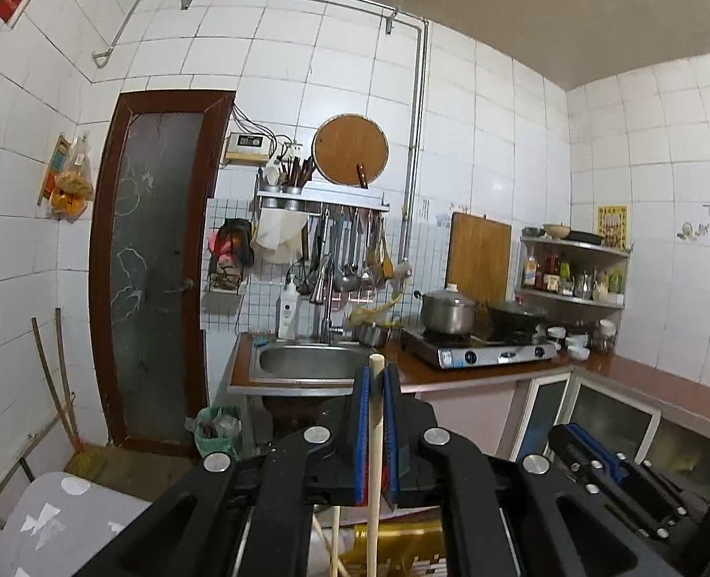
[INFO] the point at (x=344, y=359) distance from viewpoint: 1.2 m
[INFO] the point at (x=645, y=355) depth estimate: 1.3 m
[INFO] depth at the point at (x=523, y=304): 1.4 m
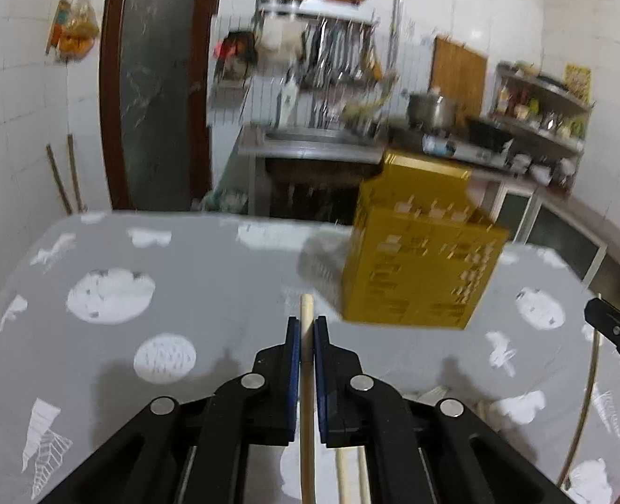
[INFO] the point at (x=235, y=175) distance from viewpoint: 1.5 m
[INFO] the point at (x=152, y=133) depth estimate: 1.3 m
[INFO] depth at the point at (x=363, y=38): 1.2 m
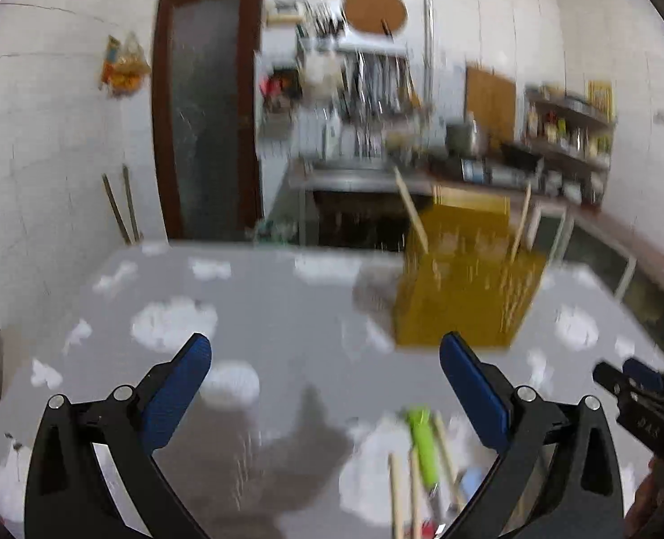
[INFO] the point at (x=263, y=404) distance from viewpoint: 0.2 m
[INFO] the point at (x=284, y=137) depth estimate: 1.4 m
[INFO] depth at the point at (x=410, y=320): 0.3 m
